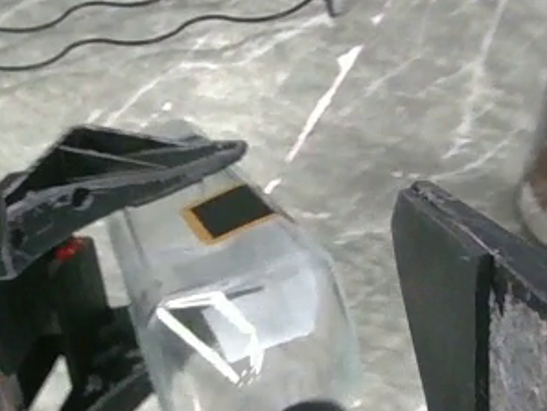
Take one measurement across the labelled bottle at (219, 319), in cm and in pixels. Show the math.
Physical size ≈ 6.5 cm
Edges: (141, 347), (334, 279)
Apparent size = √((334 - 141)² + (347 - 279)²) = 205 px
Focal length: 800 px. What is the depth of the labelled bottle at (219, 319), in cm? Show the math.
Depth = focal length × physical size / apparent size = 800 × 6.5 / 205 = 25.4 cm
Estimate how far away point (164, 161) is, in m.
0.336
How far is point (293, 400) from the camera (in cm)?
23.1
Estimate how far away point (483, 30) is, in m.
0.556
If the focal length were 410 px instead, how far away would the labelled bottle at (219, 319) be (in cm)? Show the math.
Depth = focal length × physical size / apparent size = 410 × 6.5 / 205 = 13.0 cm
